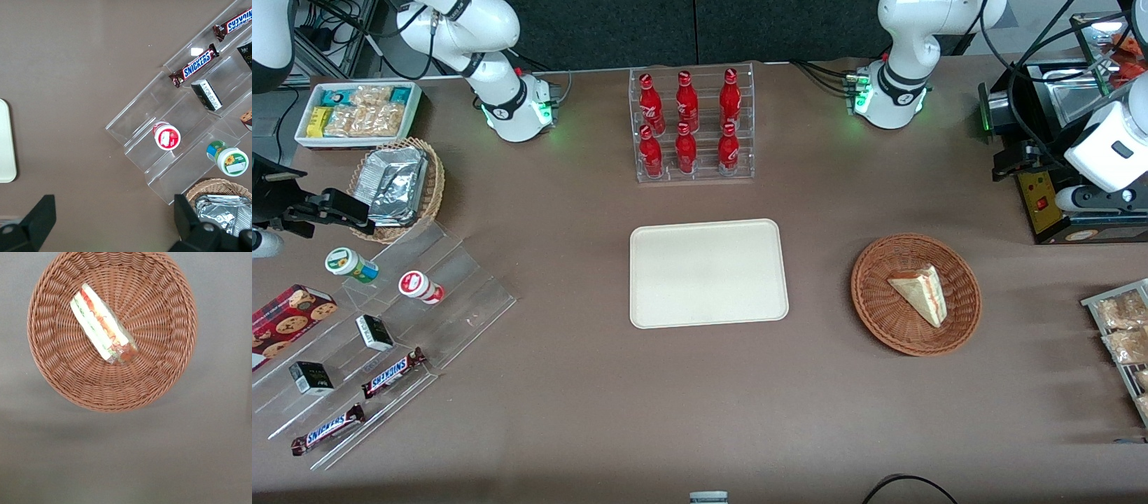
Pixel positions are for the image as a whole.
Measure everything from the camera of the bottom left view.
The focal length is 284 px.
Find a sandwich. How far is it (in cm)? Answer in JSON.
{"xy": [103, 323], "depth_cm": 43.8}
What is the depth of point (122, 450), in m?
0.637
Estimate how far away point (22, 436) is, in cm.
62.4
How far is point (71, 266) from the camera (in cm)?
46.4
